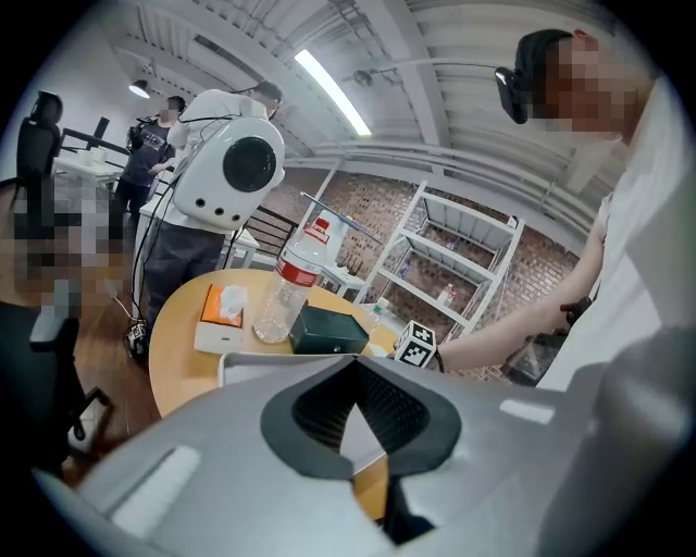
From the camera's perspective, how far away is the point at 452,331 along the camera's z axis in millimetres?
1584

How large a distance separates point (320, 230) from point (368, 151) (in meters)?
2.75

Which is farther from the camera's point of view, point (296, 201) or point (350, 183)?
point (296, 201)

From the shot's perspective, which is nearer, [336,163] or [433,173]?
[433,173]

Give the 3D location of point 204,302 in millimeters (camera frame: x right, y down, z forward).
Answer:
(-301, 59, 269)

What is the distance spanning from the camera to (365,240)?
244.3 cm

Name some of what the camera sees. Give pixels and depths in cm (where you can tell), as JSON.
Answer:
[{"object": "clear water bottle", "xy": [291, 287]}, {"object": "orange-and-white tissue box", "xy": [216, 317], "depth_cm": 25.1}]

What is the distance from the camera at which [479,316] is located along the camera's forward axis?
1045 millimetres

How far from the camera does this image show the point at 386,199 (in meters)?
2.39

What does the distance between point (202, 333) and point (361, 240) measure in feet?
7.80

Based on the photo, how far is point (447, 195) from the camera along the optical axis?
1.87 metres

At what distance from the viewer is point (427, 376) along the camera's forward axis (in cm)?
7.3

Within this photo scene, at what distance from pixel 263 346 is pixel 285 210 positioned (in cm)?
390.0

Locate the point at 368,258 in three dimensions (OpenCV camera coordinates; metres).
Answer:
(0.249, -0.235, 2.371)

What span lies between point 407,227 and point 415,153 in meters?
1.03

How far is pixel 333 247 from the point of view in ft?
1.90

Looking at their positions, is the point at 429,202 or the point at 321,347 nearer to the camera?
the point at 321,347

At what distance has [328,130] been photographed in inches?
100.16
